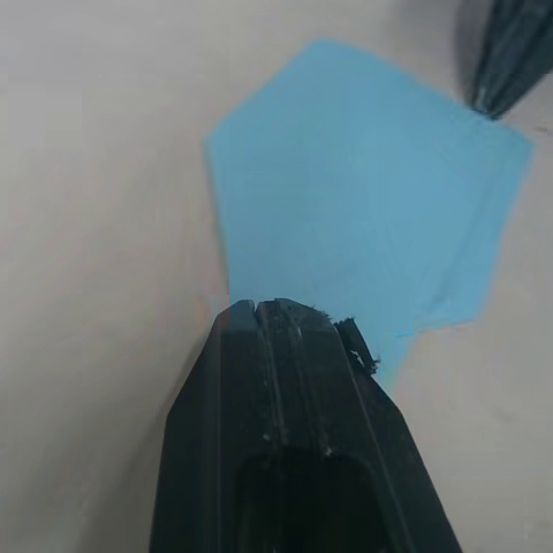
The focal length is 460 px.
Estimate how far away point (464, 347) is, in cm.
10.0
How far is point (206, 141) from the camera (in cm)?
12.4
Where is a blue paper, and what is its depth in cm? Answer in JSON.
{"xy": [365, 190], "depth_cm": 11.4}
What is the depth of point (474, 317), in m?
0.104
